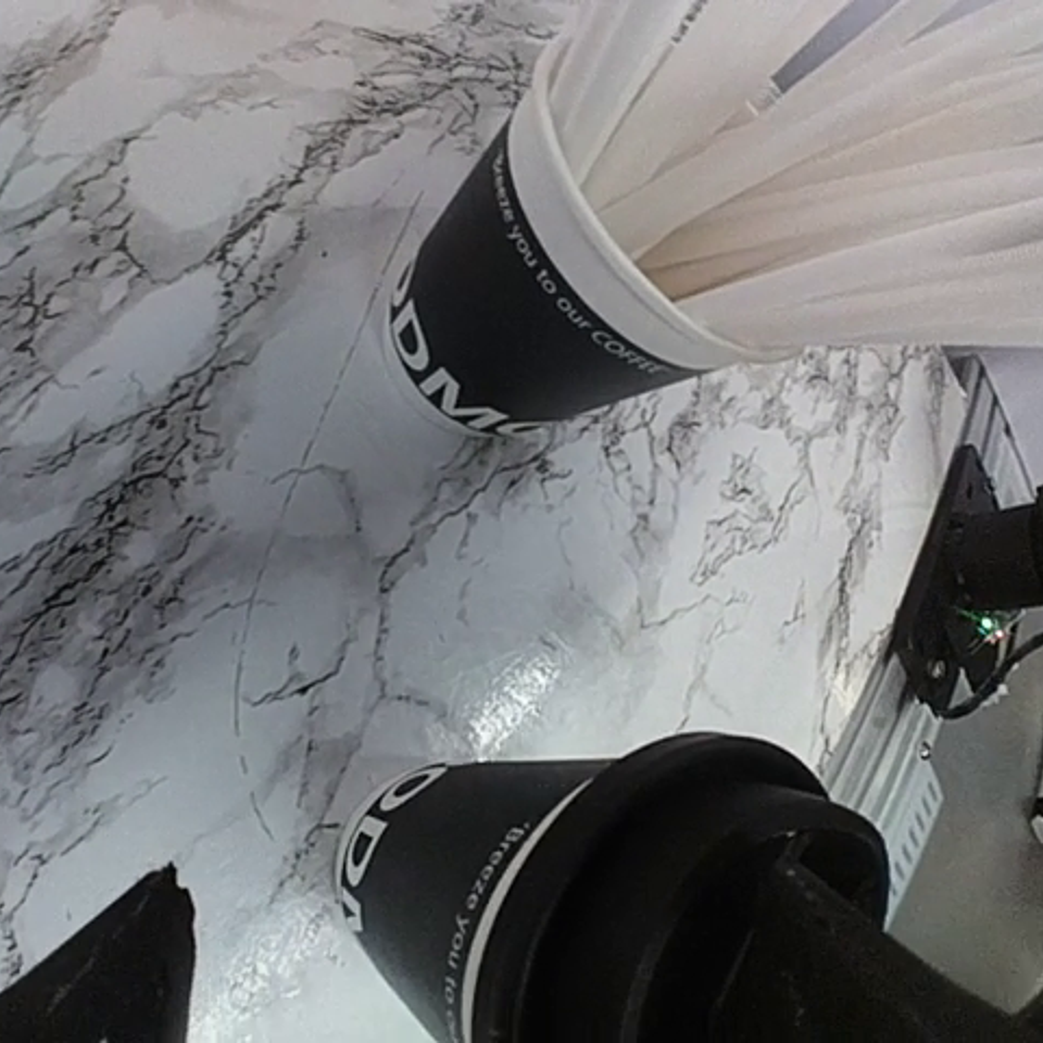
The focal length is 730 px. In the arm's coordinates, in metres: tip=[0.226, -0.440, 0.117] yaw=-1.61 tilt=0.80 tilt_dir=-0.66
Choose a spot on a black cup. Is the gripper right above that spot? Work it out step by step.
Black cup: at (537, 900)
Spot straight below the gripper: (474, 918)
Error right in the image: about 0.007 m
Error up in the image: about 0.003 m
Image right, in the arm's axes = (cos(yaw), sin(yaw)) = (cos(-1.61), sin(-1.61)) = (-0.039, -0.999)
Image up, in the arm's axes = (-sin(yaw), cos(yaw)) = (0.999, -0.039)
Move = error right * image right + error up * image up = 0.007 * (-0.039, -0.999) + 0.003 * (0.999, -0.039) = (0.003, -0.007) m
Goal = tip + move = (0.226, -0.440) + (0.003, -0.007) = (0.229, -0.447) m
Distance to move = sqrt(0.003^2 + (-0.007)^2) = 0.008 m
Lined up (within 0.02 m)? 0.008 < 0.02, so yes
